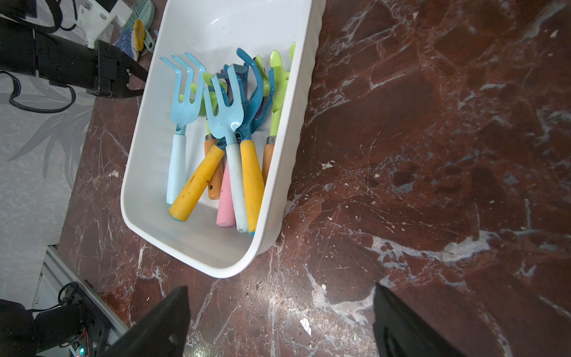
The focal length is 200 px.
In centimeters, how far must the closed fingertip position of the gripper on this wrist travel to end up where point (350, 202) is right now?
13.8

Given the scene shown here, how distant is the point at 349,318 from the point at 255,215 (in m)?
0.130

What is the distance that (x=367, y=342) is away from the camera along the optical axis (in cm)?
18.4

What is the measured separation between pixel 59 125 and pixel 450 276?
89.1 centimetres

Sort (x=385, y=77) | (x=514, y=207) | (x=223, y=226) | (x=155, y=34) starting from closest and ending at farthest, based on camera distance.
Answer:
1. (x=514, y=207)
2. (x=385, y=77)
3. (x=223, y=226)
4. (x=155, y=34)

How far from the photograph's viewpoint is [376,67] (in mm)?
215

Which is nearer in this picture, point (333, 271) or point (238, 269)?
point (238, 269)

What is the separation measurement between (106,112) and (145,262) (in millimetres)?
408

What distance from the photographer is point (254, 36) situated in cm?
30.2

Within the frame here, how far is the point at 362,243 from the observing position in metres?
0.198

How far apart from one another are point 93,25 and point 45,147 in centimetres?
45.8

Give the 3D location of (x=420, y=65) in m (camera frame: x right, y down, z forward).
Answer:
(0.139, -0.104, 0.196)

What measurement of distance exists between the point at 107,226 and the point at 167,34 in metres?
0.390

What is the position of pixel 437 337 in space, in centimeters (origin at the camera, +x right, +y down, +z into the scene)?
(5.0, 4.6, 6.3)

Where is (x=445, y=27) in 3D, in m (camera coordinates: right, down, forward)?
(0.159, -0.136, 0.190)

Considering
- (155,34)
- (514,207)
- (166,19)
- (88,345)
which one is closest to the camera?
(514,207)

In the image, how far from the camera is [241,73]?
0.266m

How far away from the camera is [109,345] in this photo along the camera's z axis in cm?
37.2

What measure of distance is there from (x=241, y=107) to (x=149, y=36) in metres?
0.400

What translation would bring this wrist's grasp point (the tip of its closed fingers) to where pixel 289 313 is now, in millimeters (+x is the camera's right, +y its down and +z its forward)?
(11, 87, 127)

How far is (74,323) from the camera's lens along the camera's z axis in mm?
390

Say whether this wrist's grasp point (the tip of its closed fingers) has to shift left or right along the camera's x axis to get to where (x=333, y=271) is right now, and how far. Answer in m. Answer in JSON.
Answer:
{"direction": "right", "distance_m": 0.056}

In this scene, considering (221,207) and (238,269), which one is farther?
(221,207)

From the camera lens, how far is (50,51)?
262 millimetres

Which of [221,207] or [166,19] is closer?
[221,207]

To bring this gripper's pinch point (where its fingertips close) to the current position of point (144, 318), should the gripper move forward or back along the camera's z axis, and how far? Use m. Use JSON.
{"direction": "back", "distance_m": 0.022}

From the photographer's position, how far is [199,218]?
0.960 feet
